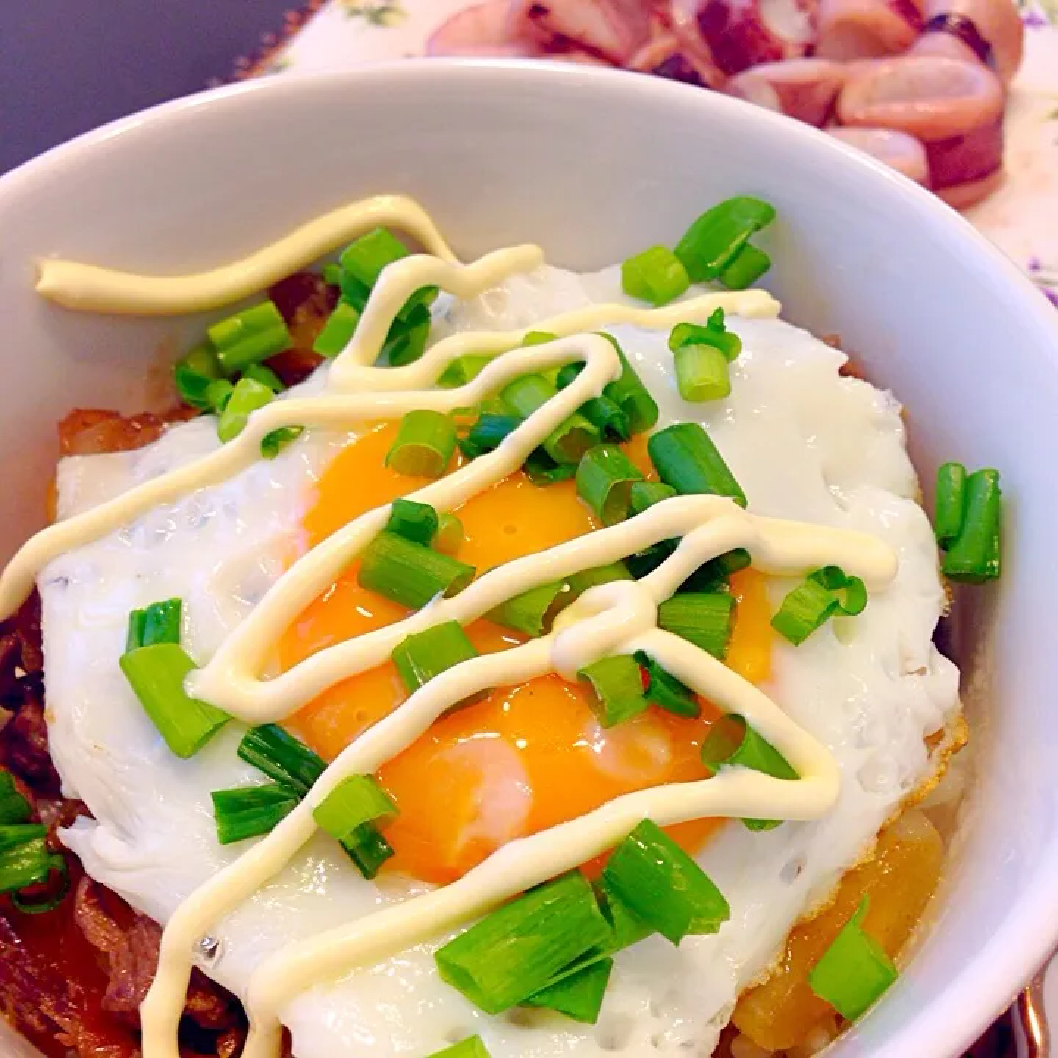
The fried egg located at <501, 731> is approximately ten centimetres in width.
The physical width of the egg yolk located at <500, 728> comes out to six centimetres.
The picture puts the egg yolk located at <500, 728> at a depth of nineteen centimetres.
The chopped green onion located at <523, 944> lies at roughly seventeen centimetres from the camera.
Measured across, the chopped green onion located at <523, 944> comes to one centimetre.
